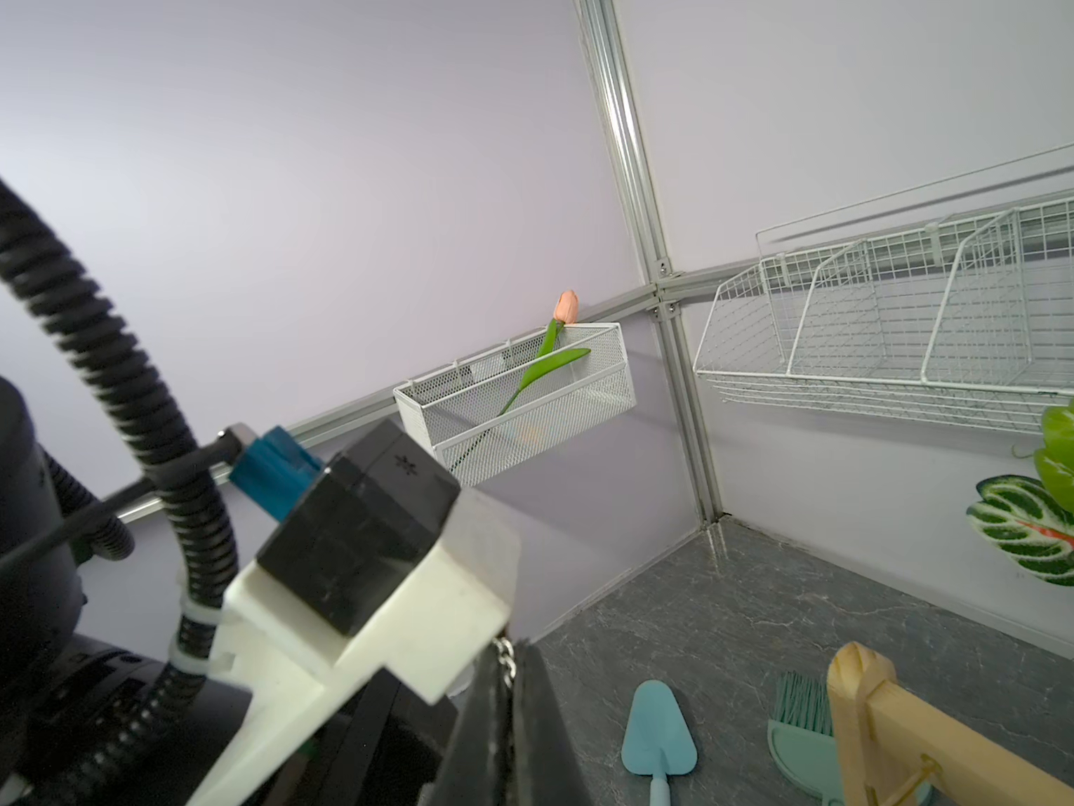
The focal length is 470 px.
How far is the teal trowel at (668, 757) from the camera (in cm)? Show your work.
True span ≈ 6.8 cm
Endpoints: (629, 770), (695, 750)
Apparent span = sqrt((695 - 629)^2 + (770 - 750)^2) = 69 px
Distance = focal length * true span / apparent span = 470 * 6.8 / 69 = 46.3 cm
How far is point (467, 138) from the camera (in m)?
0.63
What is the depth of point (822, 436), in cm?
61.9
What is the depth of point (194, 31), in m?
0.51
